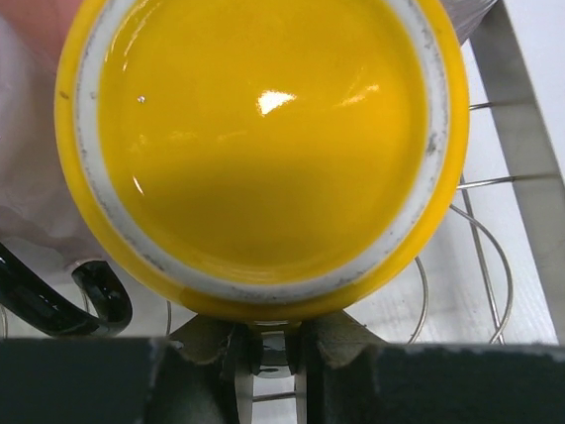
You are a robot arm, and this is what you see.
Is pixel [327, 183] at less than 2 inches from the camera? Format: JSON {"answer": false}
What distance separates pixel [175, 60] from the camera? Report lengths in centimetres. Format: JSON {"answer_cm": 7.8}
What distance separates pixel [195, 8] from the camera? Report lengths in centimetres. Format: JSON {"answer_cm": 7.7}
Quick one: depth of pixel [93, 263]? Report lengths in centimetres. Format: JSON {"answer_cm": 15.4}
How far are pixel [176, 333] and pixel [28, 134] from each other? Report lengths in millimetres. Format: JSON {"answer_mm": 71}
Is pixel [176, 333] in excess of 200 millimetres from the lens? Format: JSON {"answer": false}
